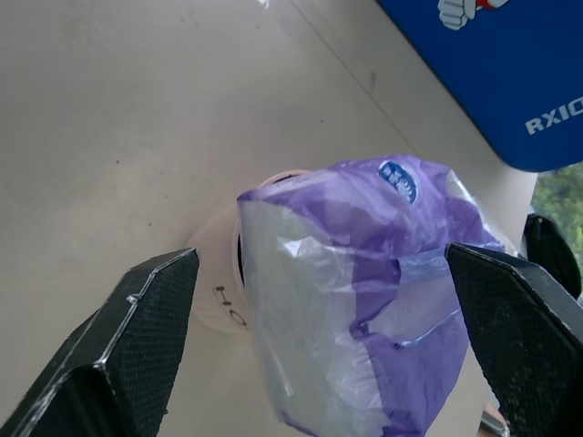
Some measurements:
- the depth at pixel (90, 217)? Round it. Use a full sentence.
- The distance from the camera to pixel (90, 217) is 19 cm.
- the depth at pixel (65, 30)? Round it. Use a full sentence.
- The distance from the camera to pixel (65, 30) is 20 cm.
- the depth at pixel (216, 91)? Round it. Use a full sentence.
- The distance from the camera to pixel (216, 91) is 25 cm.
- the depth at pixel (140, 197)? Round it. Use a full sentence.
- The distance from the camera to pixel (140, 197) is 20 cm.
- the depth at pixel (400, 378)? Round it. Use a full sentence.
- The distance from the camera to pixel (400, 378) is 11 cm.
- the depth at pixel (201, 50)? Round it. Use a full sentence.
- The distance from the camera to pixel (201, 50) is 25 cm.
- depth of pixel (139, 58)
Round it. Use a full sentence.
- The camera sees pixel (139, 58) at a depth of 22 cm.
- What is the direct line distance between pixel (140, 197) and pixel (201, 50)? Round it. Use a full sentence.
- distance from pixel (140, 197) to pixel (201, 50) is roughly 12 cm
